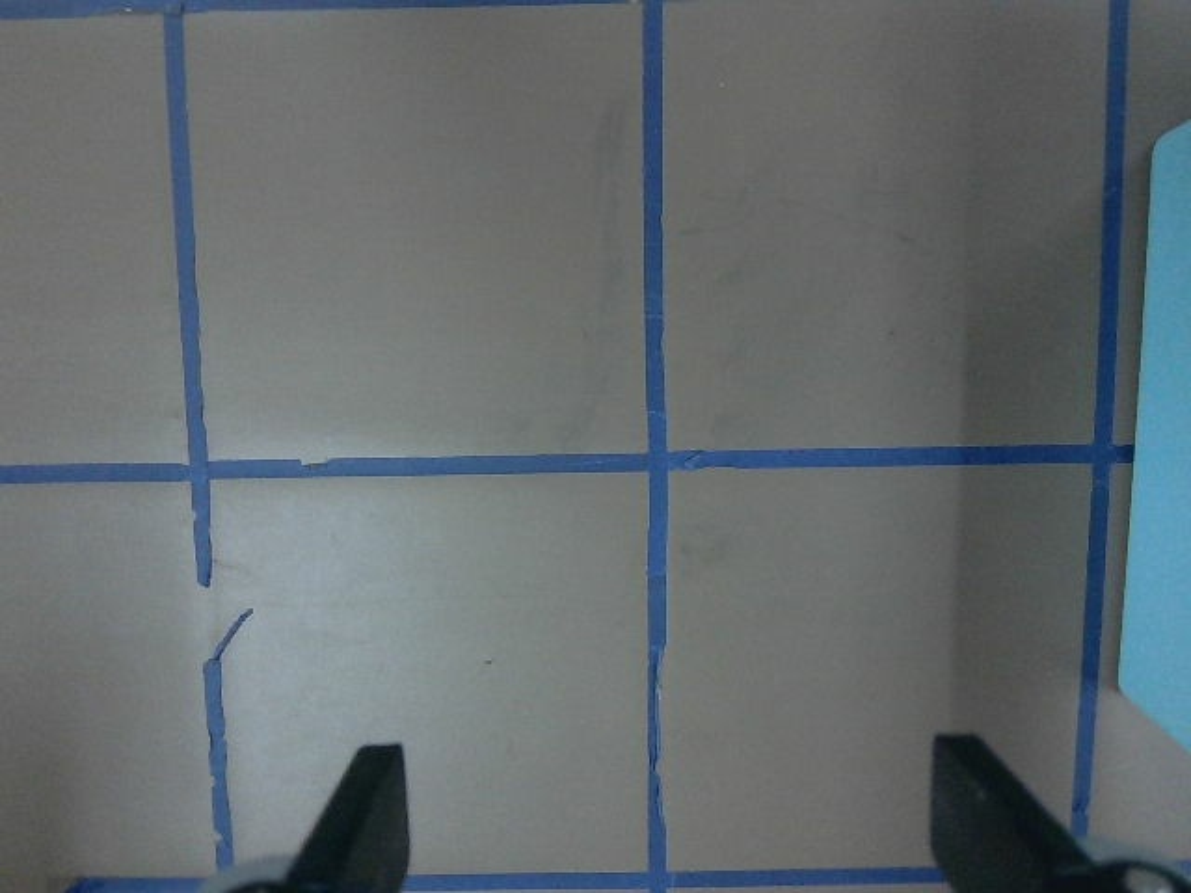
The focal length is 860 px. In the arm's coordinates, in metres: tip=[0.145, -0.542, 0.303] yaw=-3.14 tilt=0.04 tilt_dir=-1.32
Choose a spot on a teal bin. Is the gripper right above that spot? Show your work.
Teal bin: pixel (1158, 408)
Going straight down, the gripper lands at: (630, 523)
Gap right in the picture ≈ 0.267 m
Gap up in the picture ≈ 0.059 m
Picture right, in the arm's axes = (cos(yaw), sin(yaw)) = (cos(-3.14), sin(-3.14)) = (-1.000, -0.002)
Picture up, in the arm's axes = (-sin(yaw), cos(yaw)) = (0.002, -1.000)
Move = gap right * picture right + gap up * picture up = 0.267 * (-1.000, -0.002) + 0.059 * (0.002, -1.000) = (-0.267, -0.060) m
Target = tip + move = (0.145, -0.542) + (-0.267, -0.060) = (-0.122, -0.602) m
Length of the move = sqrt((-0.267)^2 + (-0.060)^2) = 0.274 m
Lined up (within 0.02 m)? 0.274 >= 0.02, so no
